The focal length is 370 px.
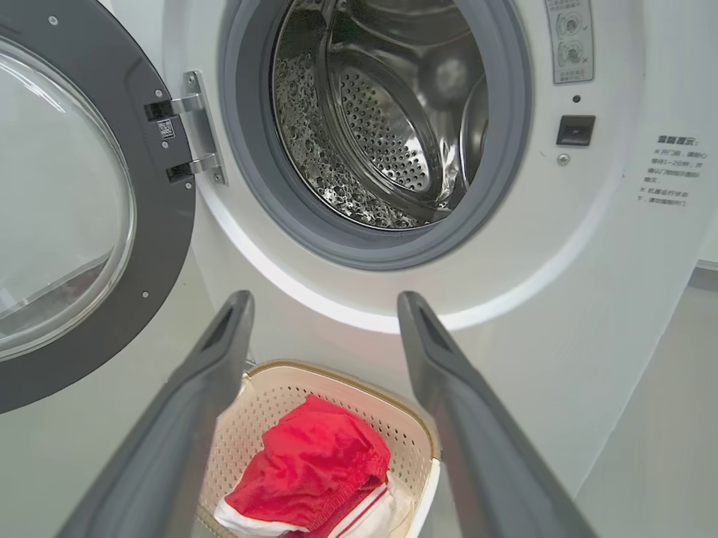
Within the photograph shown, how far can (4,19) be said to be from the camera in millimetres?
272

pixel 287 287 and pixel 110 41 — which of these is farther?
pixel 287 287

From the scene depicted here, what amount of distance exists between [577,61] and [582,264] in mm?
148

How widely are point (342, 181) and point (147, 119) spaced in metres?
0.388

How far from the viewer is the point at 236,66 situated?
0.392 metres

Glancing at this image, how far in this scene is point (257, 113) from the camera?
460 millimetres

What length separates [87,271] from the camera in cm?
33.9

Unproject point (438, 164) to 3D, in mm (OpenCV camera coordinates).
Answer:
(140, -188, 704)

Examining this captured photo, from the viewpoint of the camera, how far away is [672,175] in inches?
10.51

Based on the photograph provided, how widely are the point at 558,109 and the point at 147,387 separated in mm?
757

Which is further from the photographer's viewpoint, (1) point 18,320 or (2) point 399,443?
(2) point 399,443

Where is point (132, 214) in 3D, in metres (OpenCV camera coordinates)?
(-0.239, -0.058, 0.364)

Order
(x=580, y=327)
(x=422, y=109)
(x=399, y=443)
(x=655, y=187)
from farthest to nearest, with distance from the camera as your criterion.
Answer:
(x=422, y=109) → (x=399, y=443) → (x=580, y=327) → (x=655, y=187)

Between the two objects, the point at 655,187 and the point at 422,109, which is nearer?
the point at 655,187

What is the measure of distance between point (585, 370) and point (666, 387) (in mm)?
390

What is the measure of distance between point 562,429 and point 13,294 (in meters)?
0.574

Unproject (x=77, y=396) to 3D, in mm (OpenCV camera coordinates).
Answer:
(-564, 254, 646)

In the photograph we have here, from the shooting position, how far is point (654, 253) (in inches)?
11.57

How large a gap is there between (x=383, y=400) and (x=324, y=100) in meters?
0.562

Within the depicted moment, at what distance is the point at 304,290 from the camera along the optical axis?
0.504 m

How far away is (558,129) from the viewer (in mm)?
298

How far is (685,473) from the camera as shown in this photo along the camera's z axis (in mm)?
517

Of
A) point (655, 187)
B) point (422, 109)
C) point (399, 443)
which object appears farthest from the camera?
point (422, 109)
